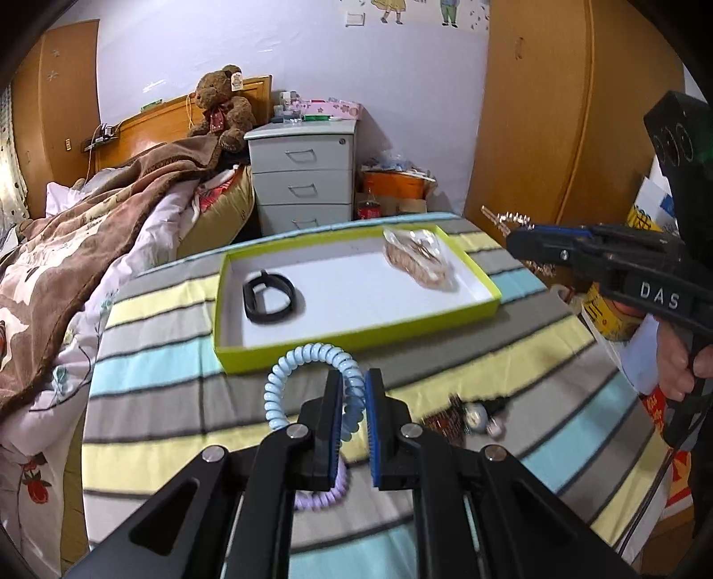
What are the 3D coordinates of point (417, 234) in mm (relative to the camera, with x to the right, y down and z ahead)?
(79, -87, 318)

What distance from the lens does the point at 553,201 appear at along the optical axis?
1.914ft

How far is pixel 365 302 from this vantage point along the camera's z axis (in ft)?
0.94

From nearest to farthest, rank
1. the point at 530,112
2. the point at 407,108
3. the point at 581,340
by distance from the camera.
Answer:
the point at 581,340 → the point at 530,112 → the point at 407,108

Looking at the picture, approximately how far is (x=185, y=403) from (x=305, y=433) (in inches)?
7.09

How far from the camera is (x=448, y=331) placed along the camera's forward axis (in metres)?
0.26

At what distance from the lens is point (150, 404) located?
186 mm

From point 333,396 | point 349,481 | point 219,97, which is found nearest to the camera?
point 333,396

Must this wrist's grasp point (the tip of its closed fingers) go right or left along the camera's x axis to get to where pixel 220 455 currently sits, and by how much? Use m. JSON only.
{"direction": "left", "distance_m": 0.037}

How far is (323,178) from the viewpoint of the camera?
934 millimetres

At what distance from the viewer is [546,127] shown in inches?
21.05

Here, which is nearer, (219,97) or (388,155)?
(219,97)

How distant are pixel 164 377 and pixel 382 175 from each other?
3.857ft

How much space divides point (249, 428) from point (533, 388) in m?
0.25

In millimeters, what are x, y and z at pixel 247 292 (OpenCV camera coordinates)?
(-107, -14, 264)

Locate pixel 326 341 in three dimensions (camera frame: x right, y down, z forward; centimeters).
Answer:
(-2.0, 2.8, 21.6)

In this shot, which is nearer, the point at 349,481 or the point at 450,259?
the point at 349,481

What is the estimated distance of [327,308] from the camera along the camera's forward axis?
0.911 feet

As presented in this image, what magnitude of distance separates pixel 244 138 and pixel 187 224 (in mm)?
400

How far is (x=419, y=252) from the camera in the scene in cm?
30.1

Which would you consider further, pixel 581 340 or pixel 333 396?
pixel 581 340

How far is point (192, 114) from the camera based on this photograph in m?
1.02

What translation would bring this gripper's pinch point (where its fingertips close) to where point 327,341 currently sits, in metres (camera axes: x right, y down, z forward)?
(-0.019, -0.007, 0.086)

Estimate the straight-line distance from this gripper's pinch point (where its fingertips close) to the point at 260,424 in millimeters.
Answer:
107

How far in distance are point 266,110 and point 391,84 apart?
2.032 feet

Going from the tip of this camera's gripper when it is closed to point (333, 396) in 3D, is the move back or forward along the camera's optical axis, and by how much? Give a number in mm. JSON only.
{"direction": "back", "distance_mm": 35}

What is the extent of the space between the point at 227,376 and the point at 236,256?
5.90 inches
